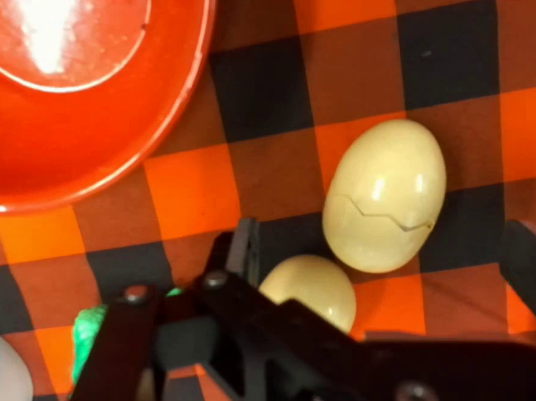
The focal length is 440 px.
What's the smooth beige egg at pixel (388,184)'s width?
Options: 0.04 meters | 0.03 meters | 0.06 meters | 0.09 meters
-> 0.04 meters
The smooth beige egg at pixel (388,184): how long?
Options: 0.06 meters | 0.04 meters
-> 0.06 meters
